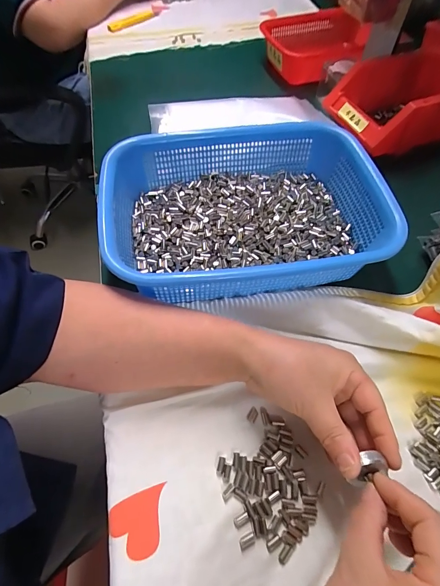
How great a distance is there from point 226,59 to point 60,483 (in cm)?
84.2

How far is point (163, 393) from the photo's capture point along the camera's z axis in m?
0.287

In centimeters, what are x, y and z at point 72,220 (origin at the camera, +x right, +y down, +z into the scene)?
(-63.9, -31.4, 138.9)

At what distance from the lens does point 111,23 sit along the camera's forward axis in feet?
2.215

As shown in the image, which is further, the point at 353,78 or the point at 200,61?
the point at 200,61

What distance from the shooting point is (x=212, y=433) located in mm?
275

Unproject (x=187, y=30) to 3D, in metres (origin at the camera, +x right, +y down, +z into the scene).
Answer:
(-0.067, -0.531, 0.651)

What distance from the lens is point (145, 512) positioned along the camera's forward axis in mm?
247

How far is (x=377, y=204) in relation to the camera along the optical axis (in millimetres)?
334

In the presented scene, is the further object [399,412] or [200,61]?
[200,61]

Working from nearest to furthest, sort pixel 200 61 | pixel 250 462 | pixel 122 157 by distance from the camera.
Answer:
pixel 250 462 < pixel 122 157 < pixel 200 61

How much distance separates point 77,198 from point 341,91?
1213 mm

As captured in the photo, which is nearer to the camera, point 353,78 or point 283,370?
point 283,370

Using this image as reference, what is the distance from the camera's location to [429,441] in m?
0.271

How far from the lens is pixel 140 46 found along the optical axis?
68.0cm

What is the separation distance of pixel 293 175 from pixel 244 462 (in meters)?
0.340

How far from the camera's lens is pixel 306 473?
0.849 feet

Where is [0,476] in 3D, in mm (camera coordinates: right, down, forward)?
(-136, 114, 200)

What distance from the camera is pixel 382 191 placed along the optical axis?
12.76 inches

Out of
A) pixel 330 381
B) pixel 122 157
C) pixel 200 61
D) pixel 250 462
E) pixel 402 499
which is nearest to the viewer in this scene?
pixel 402 499

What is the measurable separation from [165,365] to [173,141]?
0.858ft

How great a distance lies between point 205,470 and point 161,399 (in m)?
0.069

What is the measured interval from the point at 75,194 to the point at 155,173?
3.782ft
